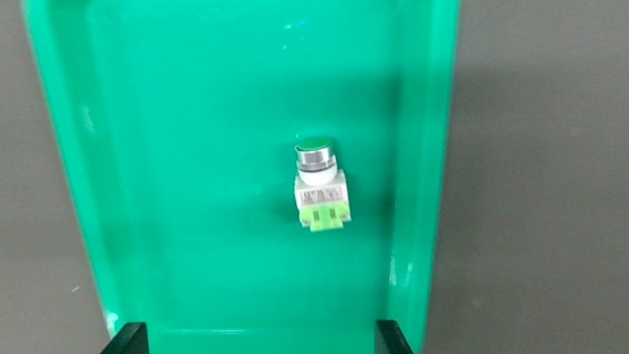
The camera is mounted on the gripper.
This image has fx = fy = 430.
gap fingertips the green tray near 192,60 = 21cm
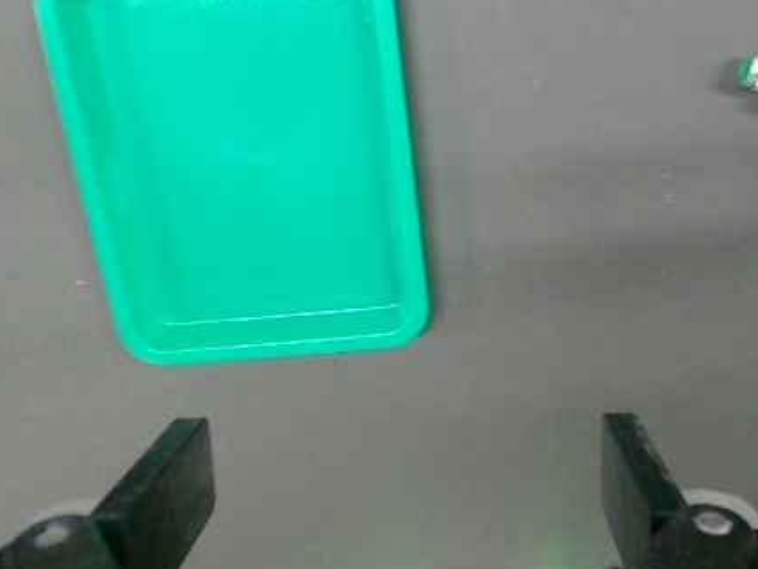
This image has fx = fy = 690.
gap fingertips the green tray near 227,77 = 45cm
